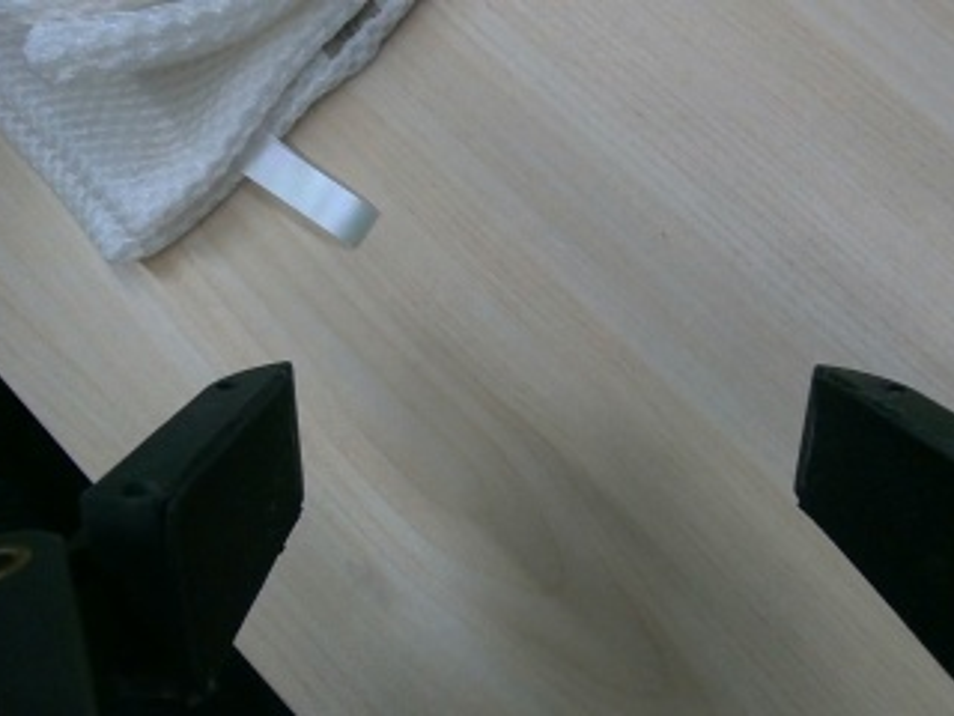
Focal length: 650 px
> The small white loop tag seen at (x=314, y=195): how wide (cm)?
1.1
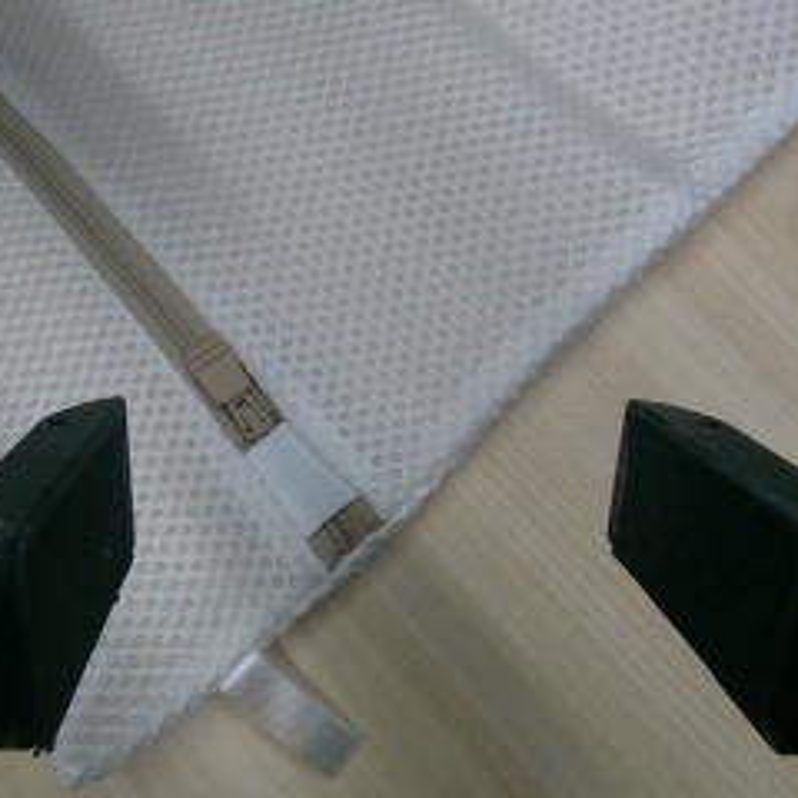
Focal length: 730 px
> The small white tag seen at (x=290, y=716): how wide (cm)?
1.1
